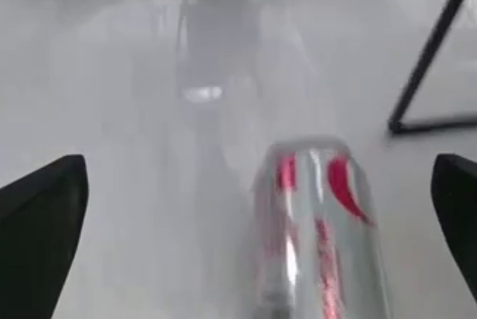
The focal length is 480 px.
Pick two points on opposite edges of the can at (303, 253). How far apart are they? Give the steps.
Real span ~ 6.1 cm
Endpoints: (257, 253), (377, 253)
Apparent span = 377 - 257 = 120 px
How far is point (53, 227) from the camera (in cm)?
8.8
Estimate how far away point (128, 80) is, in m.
0.390
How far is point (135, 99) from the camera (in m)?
0.376
